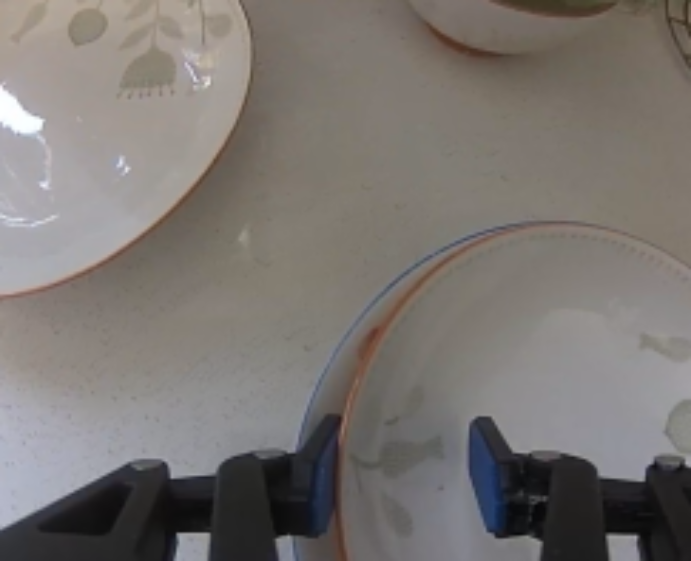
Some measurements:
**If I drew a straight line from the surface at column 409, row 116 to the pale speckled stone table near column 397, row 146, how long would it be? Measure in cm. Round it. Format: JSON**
{"value_cm": 2}

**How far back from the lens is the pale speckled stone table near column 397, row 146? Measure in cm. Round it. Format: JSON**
{"value_cm": 25}

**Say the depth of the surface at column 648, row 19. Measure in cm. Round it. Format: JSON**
{"value_cm": 31}

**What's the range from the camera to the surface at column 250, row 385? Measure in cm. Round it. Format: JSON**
{"value_cm": 21}

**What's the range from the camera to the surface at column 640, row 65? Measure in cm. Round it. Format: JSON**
{"value_cm": 29}

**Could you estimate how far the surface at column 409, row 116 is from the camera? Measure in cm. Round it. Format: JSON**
{"value_cm": 26}

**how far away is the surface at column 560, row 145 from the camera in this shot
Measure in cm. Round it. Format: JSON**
{"value_cm": 26}

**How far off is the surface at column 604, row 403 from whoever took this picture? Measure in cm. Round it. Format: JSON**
{"value_cm": 20}

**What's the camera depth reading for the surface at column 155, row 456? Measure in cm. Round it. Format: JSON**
{"value_cm": 20}

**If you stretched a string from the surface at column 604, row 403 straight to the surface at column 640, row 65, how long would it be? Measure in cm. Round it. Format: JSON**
{"value_cm": 22}

